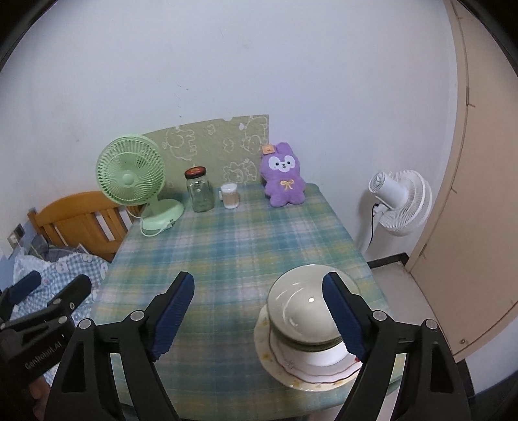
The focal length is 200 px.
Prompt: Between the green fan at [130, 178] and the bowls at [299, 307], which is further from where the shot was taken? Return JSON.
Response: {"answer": "green fan"}

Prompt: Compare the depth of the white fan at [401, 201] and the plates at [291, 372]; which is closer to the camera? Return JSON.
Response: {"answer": "plates"}

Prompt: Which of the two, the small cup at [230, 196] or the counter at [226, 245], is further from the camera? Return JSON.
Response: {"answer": "small cup"}

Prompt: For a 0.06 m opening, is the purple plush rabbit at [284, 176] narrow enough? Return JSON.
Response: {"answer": false}

